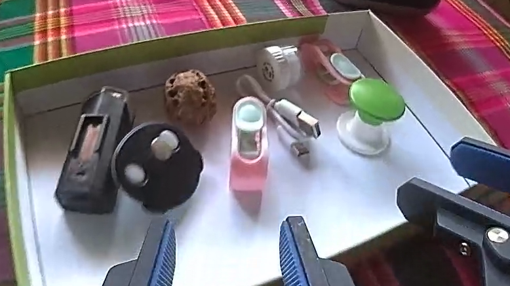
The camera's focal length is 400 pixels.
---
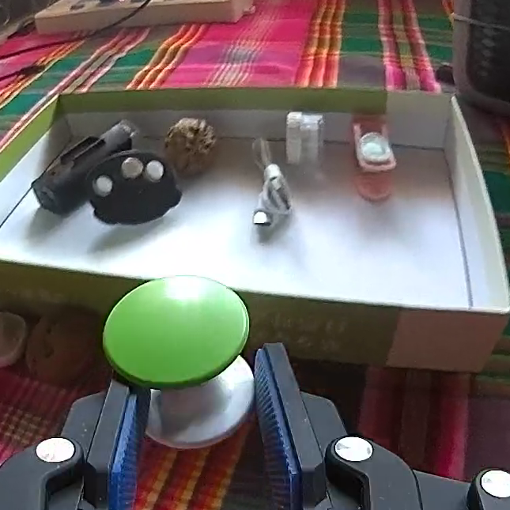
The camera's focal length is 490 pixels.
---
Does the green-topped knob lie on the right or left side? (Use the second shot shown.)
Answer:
left
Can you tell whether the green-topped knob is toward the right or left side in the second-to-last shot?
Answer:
right
